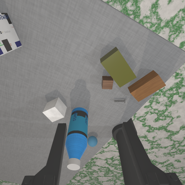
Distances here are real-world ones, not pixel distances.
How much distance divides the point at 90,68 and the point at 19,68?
0.653ft

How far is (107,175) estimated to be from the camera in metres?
2.312

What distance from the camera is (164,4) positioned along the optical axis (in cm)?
88.0

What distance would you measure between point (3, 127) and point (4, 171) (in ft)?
1.332

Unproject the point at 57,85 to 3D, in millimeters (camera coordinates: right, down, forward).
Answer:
(-108, -22, 358)

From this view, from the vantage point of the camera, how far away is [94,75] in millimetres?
342

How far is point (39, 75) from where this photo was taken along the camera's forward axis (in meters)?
0.339

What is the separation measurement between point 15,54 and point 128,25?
0.951 feet

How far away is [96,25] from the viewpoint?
0.898 feet

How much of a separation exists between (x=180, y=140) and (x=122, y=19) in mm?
2005

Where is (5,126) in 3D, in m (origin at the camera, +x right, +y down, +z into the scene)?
(-0.345, 0.134, 0.458)

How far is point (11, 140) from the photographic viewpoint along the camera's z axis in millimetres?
509

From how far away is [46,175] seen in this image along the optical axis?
0.275 ft

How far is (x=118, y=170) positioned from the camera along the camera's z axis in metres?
2.207

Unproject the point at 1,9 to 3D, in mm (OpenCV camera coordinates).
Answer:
(-201, -183, 252)

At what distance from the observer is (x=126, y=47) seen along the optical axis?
30.2 centimetres

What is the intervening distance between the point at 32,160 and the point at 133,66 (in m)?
0.648
